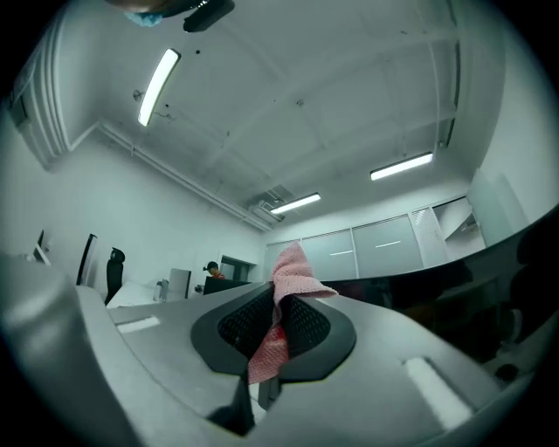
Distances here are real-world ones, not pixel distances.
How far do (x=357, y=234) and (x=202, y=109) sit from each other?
3635mm

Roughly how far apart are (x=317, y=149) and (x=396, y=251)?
2435 millimetres

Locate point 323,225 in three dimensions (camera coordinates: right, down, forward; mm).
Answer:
(1028, 154, 2981)

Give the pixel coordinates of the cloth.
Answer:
[294, 272]

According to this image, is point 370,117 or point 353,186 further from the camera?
point 353,186

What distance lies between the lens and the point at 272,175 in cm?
308.9

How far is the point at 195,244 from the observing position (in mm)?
2494

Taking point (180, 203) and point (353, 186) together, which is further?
point (353, 186)

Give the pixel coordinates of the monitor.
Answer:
[462, 283]

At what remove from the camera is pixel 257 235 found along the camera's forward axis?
4.005 metres

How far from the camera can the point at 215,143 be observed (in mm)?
1896

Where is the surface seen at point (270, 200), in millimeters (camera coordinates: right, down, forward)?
(-276, -553, 3818)

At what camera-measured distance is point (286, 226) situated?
3.673 meters

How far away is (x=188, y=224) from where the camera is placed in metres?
2.477

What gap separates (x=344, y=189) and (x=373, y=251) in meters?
1.628

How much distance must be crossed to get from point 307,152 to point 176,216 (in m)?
3.001

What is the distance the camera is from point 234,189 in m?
3.460

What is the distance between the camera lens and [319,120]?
189.1 centimetres

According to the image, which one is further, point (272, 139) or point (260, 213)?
point (260, 213)
